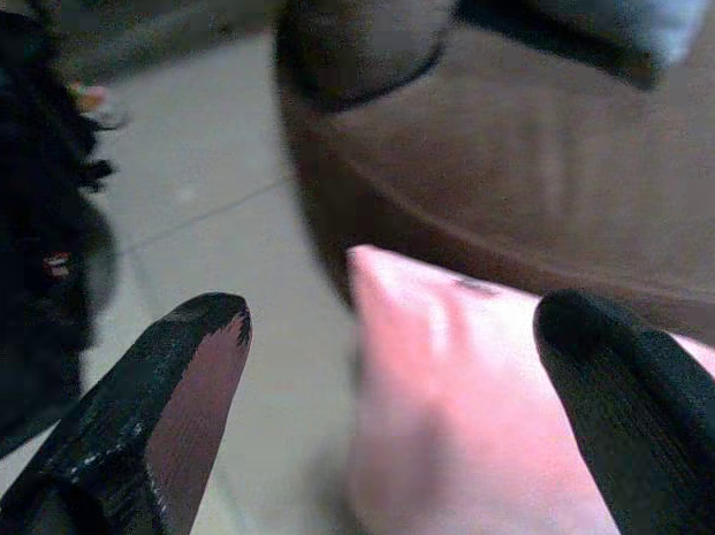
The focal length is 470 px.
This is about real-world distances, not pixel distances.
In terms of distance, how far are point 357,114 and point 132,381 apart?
1.157 ft

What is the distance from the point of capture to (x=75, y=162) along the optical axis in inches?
32.11

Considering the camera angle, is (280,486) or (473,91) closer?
(473,91)

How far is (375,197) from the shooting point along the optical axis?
375mm

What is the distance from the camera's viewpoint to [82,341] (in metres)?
0.68

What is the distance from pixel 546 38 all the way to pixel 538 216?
16.2 cm

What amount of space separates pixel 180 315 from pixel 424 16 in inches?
12.89

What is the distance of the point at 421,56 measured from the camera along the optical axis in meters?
0.37

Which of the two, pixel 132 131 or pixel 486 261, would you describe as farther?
pixel 132 131

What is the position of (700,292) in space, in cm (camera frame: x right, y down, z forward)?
(21.6, 1.6, 29.3)

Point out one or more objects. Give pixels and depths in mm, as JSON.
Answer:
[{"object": "pillow", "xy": [449, 396], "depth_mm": 306}]

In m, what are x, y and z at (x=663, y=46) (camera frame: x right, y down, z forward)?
(0.198, -0.143, 0.302)

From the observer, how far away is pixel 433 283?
1.048 ft

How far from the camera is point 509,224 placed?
32.0 cm

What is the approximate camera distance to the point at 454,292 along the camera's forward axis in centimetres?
31.3

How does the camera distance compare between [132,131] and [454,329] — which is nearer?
[454,329]

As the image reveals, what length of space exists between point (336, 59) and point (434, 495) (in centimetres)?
33.0

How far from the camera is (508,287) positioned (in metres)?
0.34
